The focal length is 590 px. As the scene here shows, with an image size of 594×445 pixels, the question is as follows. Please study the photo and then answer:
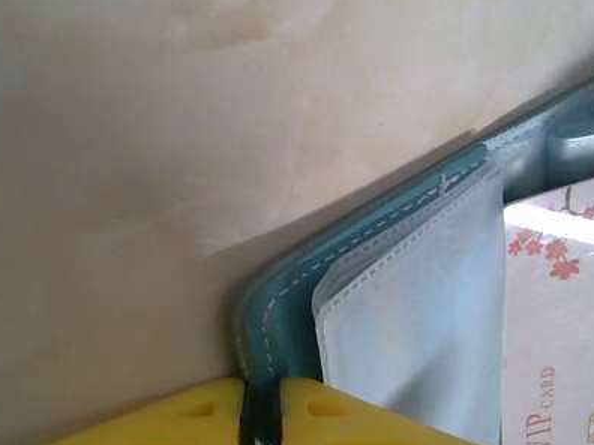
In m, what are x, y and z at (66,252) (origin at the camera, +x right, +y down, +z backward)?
(-0.027, 0.004, -0.068)

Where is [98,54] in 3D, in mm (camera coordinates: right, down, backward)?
(-22, -18, -62)

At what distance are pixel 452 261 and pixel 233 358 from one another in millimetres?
43

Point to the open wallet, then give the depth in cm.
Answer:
[410, 307], 10.3 cm

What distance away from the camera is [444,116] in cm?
10.3

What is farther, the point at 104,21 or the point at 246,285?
the point at 246,285

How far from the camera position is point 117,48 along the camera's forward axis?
0.207 feet

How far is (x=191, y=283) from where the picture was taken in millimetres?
81

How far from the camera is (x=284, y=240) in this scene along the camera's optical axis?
0.292 ft

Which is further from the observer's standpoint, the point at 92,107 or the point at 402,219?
the point at 402,219

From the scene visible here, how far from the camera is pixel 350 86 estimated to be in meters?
0.087

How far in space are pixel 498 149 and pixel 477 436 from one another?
0.063 meters

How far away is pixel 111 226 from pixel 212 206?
0.046 ft

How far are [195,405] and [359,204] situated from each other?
1.58 inches

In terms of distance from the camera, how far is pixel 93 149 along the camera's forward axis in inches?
2.57

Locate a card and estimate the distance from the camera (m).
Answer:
(582, 321), 0.135 m

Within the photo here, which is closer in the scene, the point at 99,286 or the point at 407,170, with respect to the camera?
the point at 99,286

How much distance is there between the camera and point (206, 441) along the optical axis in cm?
7.0

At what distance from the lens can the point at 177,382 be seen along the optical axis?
85 mm
